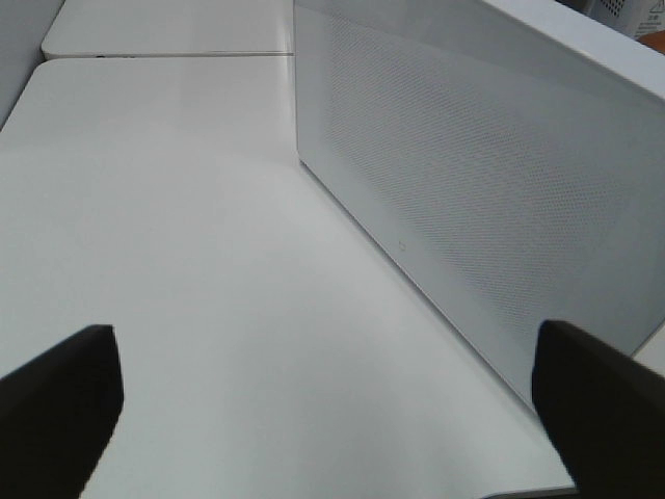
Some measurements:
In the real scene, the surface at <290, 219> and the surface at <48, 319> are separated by twenty-two centimetres, point to point.
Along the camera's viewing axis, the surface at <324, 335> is forty centimetres out.
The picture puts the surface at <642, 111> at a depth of twenty-one centimetres.
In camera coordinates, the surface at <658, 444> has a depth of eight centimetres.
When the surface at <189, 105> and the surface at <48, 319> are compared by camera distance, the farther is the surface at <189, 105>.
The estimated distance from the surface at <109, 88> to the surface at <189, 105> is ten centimetres.
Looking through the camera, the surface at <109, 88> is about sixty-two centimetres away.
